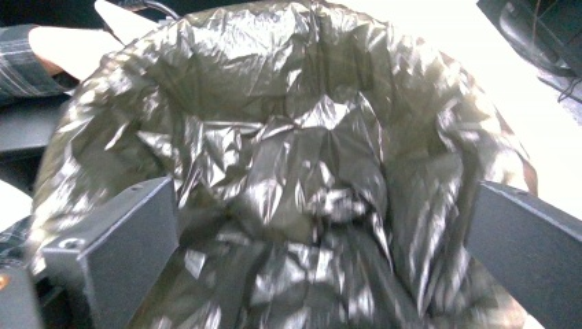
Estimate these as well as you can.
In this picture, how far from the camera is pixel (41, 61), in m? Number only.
0.313
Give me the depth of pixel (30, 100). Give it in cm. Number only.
36.4
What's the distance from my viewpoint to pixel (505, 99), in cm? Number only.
41.3
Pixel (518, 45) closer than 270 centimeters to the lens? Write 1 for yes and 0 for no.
1
